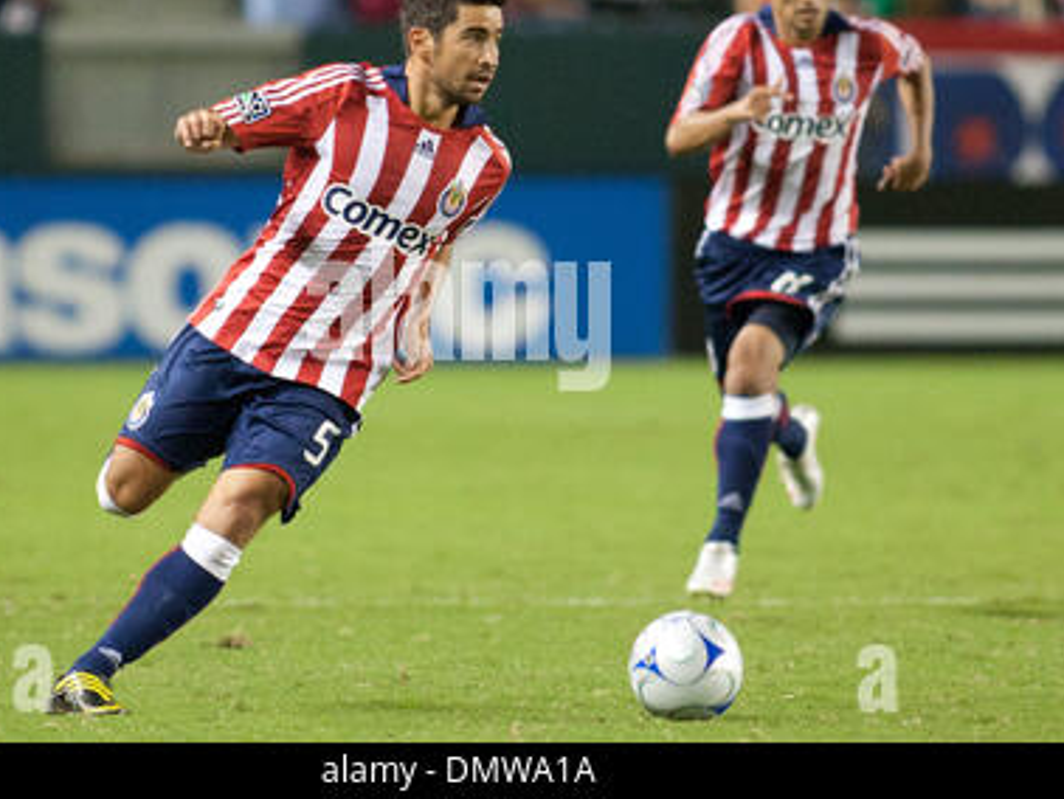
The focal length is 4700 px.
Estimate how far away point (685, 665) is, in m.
11.16
